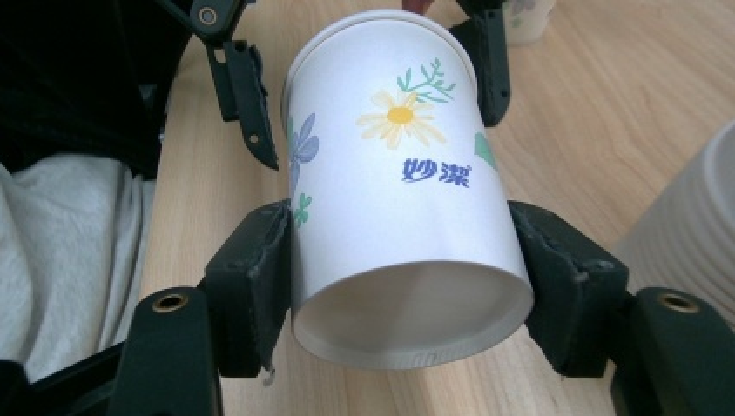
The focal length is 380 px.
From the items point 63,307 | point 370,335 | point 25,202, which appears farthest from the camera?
point 25,202

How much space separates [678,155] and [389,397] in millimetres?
220

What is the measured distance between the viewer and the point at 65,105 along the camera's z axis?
30.9 cm

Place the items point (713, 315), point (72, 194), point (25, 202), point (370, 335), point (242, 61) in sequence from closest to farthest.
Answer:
point (713, 315) → point (370, 335) → point (242, 61) → point (25, 202) → point (72, 194)

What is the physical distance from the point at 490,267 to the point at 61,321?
224mm

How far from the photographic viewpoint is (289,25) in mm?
366

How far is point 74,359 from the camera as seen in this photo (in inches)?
7.21

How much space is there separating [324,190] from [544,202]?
18.3cm

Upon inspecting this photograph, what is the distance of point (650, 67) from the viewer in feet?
0.887

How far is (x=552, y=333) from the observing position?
7.4cm

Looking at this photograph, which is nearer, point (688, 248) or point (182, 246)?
point (688, 248)

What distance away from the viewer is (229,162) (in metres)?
0.277

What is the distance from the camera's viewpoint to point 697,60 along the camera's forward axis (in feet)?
0.877

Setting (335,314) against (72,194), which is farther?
(72,194)

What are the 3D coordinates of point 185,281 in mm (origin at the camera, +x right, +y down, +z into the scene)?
(-110, 44, 227)

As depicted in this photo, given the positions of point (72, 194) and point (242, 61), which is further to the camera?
point (72, 194)

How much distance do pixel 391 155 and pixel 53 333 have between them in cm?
21.0

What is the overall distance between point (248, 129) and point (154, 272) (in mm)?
160

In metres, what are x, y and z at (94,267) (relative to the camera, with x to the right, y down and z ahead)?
(-0.158, 0.034, 0.218)

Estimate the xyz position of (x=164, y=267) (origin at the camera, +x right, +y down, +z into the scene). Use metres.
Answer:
(-0.127, 0.037, 0.235)

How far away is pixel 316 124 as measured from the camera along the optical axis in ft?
0.287

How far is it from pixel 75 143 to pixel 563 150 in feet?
1.158

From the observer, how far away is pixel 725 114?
239 mm
